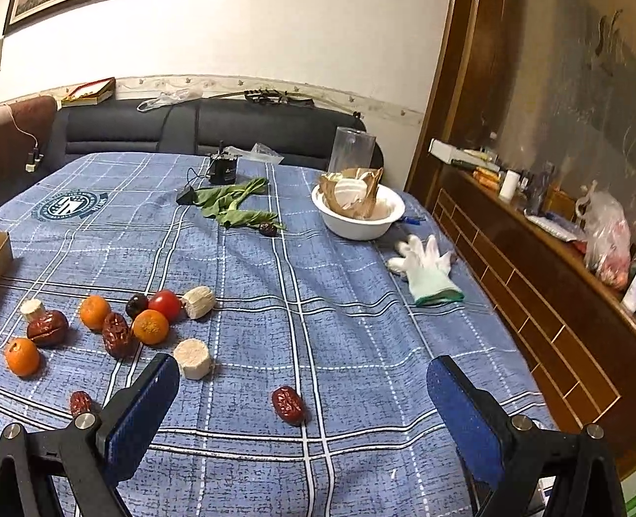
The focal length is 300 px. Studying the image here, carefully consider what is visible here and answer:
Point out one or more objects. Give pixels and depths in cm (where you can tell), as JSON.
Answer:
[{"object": "single date", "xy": [289, 404], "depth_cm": 20.4}, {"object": "clear jar", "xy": [352, 148]}, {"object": "white glove", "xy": [429, 269], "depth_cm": 39.5}, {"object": "cluttered wooden ledge", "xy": [555, 264], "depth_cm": 49.4}, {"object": "white bowl", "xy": [357, 226], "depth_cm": 43.6}]

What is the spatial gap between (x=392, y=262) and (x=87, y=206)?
51.1cm

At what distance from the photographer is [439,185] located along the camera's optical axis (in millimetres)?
1111

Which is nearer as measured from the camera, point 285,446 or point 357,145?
point 285,446

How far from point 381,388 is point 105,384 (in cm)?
23.7

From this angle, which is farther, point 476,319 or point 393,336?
point 476,319

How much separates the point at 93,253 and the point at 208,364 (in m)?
0.242

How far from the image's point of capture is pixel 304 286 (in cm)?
34.3

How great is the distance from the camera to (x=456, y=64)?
110.9cm

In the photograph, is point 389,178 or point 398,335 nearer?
point 398,335

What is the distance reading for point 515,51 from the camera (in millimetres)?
882

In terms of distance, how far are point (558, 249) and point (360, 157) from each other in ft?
1.503

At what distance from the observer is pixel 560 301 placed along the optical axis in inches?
18.55

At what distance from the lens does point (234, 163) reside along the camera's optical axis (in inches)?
22.75

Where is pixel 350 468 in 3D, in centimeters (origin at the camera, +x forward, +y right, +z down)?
(17.7, 2.5, 14.8)

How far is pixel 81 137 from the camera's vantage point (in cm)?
115.4

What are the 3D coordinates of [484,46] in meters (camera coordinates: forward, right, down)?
(0.892, 0.704, -0.883)

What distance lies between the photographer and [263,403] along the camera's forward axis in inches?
8.50
